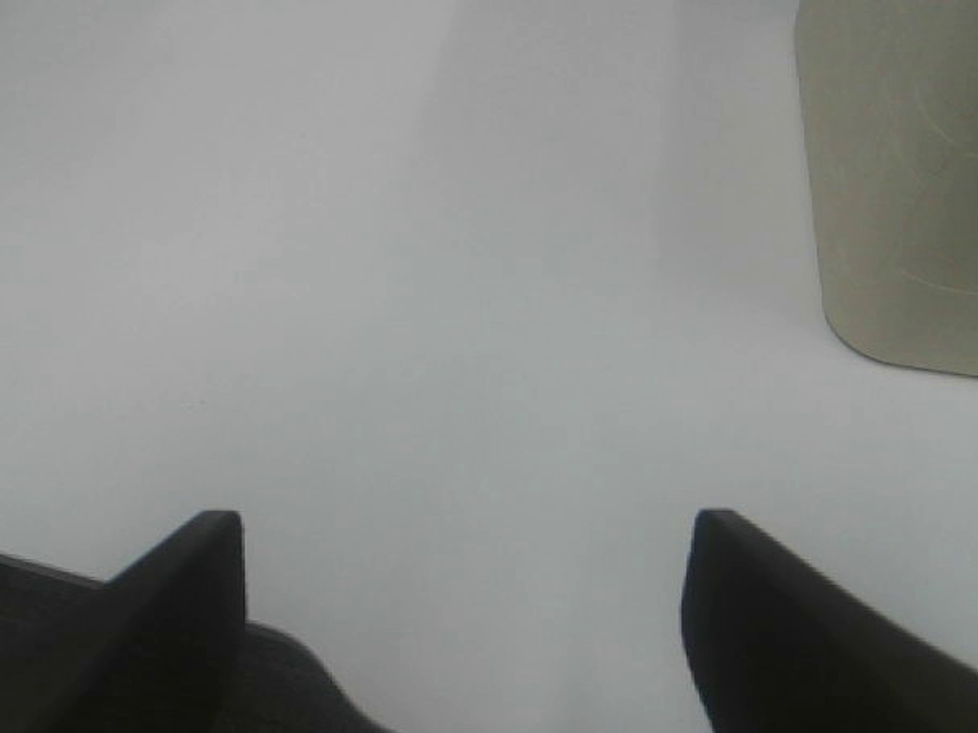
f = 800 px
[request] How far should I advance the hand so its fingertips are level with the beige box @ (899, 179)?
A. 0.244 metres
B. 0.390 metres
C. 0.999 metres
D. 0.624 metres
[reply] A. 0.244 metres
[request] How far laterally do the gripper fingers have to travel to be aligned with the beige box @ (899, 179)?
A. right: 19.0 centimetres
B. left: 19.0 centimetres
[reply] A. right: 19.0 centimetres
